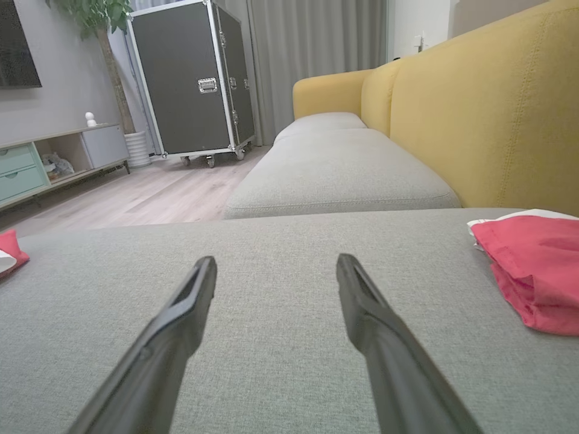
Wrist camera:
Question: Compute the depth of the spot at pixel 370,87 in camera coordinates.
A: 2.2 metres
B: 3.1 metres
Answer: A

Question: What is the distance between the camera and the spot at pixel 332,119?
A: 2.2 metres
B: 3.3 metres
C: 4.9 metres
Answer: A

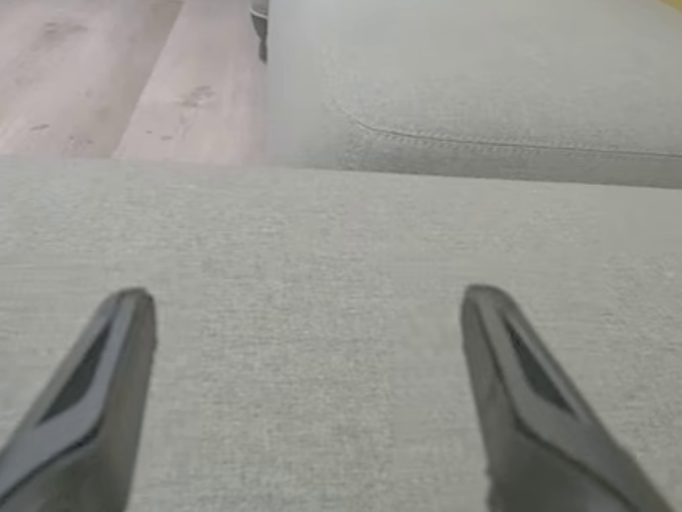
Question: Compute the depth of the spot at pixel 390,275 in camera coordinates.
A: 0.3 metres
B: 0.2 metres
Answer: A

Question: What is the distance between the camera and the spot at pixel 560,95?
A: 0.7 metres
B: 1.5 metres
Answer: A

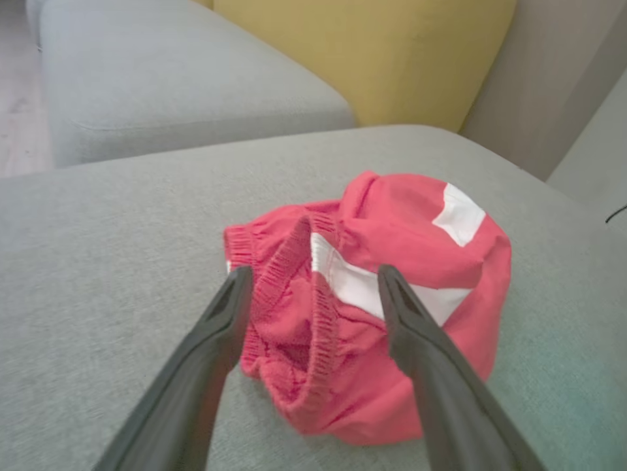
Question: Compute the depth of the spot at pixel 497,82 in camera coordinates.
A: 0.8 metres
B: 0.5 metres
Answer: A

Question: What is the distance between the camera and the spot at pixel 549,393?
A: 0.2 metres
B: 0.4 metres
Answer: A

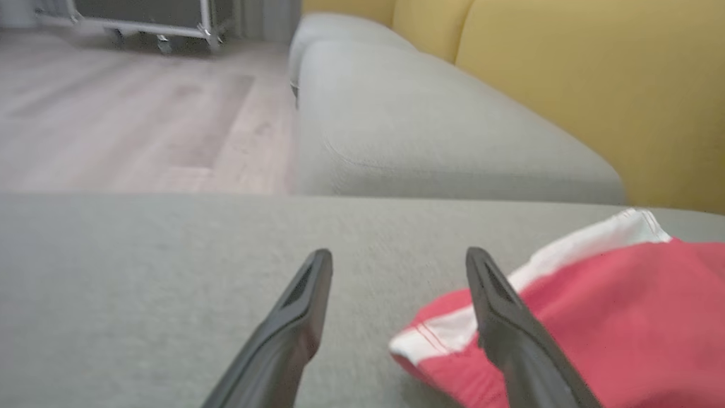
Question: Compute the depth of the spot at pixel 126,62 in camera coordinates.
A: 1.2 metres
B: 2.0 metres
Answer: B

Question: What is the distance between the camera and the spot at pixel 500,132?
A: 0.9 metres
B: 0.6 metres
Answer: B

